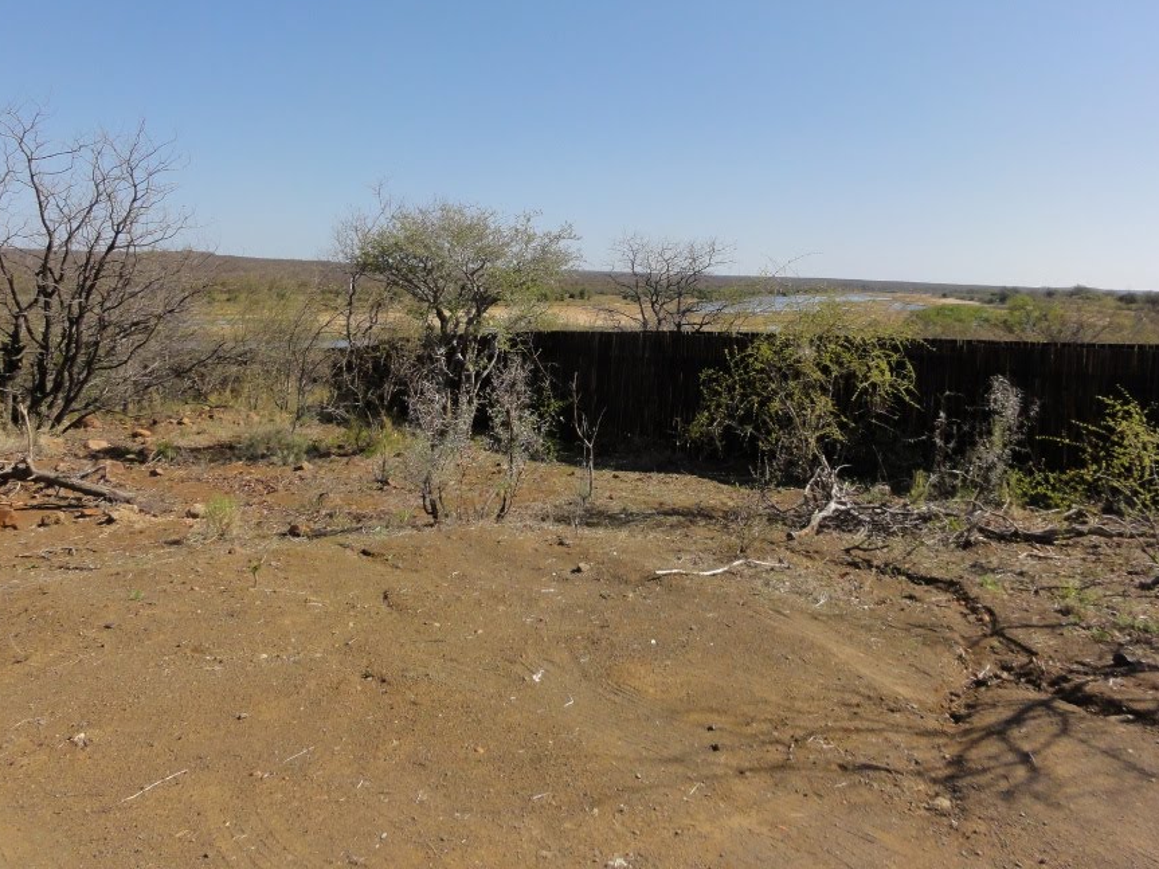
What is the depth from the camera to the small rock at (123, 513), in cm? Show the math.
Edges: (105, 515), (147, 516)
Physical size across the view ≈ 34.3 cm
Apparent size = √((147 - 105)² + (516 - 515)²) = 42 px
Focal length ≈ 860 px
Depth = focal length × physical size / apparent size = 860 × 34.3 / 42 = 702.3 cm
